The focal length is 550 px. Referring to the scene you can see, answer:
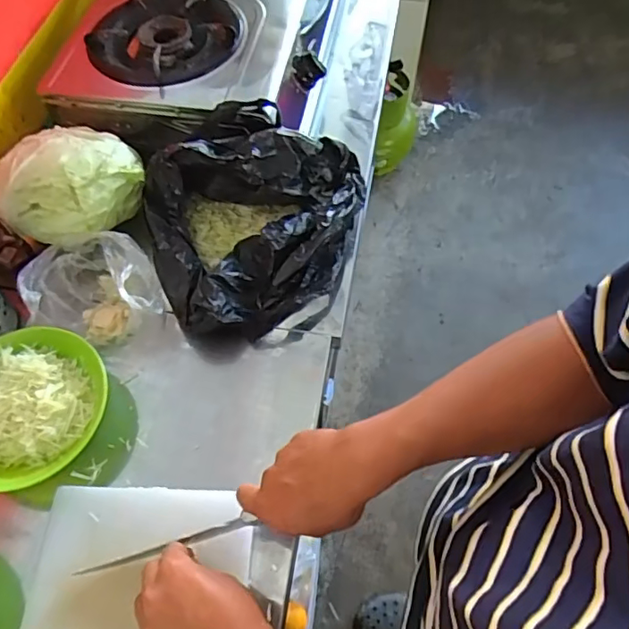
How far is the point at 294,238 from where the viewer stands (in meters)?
0.657

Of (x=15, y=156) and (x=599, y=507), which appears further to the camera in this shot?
(x=15, y=156)

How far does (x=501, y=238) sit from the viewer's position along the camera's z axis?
1703mm

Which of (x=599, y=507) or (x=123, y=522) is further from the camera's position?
(x=123, y=522)

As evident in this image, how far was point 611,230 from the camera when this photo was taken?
1.667m

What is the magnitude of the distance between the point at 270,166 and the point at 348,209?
11.1 cm

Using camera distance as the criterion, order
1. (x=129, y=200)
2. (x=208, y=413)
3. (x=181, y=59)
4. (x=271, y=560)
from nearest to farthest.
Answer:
(x=271, y=560) < (x=208, y=413) < (x=129, y=200) < (x=181, y=59)

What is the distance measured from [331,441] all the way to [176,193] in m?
0.376

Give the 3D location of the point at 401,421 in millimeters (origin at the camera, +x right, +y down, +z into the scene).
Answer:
(68, 83, 428)

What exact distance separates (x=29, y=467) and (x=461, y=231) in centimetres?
144.6

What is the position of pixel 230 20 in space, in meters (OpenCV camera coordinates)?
(-0.122, -0.424, 0.775)

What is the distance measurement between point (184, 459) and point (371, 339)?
96.2 cm

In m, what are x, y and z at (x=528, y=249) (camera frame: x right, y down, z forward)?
(0.648, -0.197, 1.665)

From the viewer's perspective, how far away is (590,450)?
314 millimetres

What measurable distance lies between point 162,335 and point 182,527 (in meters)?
0.237

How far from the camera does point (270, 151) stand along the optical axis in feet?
2.140

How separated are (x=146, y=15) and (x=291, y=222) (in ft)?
1.329

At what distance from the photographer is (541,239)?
5.518 ft

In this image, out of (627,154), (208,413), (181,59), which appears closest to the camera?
(208,413)

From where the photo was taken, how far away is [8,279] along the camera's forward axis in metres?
0.699

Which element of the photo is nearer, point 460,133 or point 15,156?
point 15,156

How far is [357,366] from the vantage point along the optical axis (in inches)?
57.64

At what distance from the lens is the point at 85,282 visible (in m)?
0.671
